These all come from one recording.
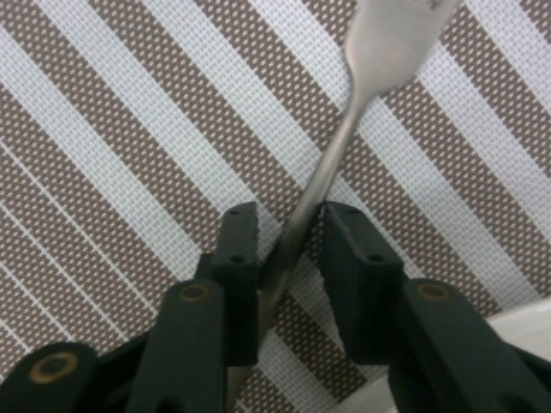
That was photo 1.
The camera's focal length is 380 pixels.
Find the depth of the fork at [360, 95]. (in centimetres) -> ~11.4cm
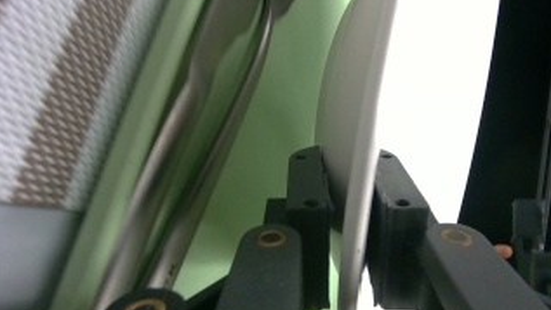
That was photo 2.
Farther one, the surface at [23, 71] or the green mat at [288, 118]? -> the green mat at [288, 118]
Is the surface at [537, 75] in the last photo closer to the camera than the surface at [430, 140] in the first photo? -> nope
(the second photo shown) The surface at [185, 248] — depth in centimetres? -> ~11.5cm
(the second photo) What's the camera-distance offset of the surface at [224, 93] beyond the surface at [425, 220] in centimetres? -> ~5.2cm
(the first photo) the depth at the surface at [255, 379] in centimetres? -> ~12.2cm
